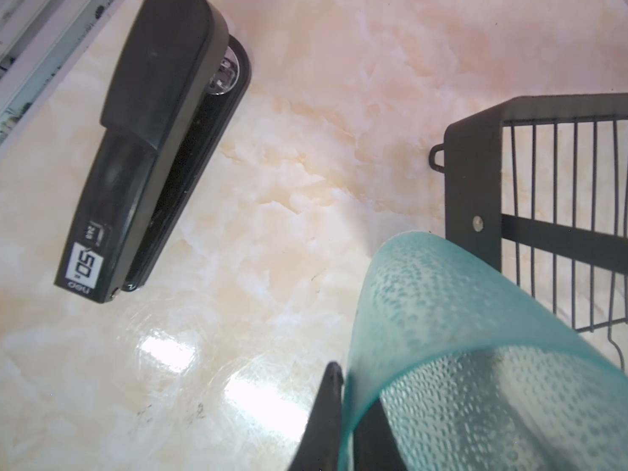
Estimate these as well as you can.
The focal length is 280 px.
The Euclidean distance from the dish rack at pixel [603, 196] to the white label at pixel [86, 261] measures 339 mm.
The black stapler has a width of 54 mm.
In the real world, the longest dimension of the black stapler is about 141 mm.
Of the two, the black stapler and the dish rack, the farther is the dish rack.
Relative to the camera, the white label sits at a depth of 135 mm.
